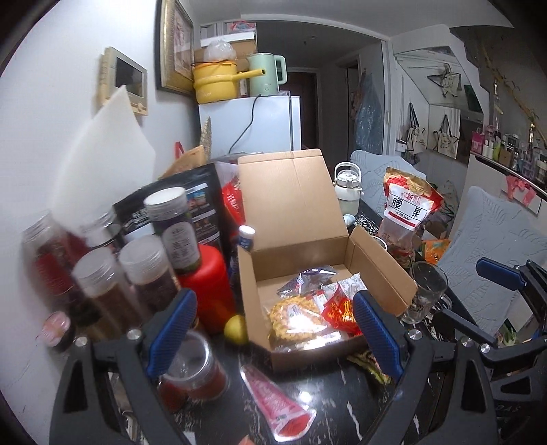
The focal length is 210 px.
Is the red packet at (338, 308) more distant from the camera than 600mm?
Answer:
no
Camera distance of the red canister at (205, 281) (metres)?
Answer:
0.298m from the camera.
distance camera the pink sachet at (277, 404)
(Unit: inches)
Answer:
It's about 9.3in away.
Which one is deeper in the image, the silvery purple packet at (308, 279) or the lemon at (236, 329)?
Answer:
The more distant is the silvery purple packet.
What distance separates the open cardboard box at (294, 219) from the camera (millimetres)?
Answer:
Roughly 472mm.
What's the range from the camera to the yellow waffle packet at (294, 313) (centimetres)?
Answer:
The camera is 32.1cm from the yellow waffle packet at (294, 313).
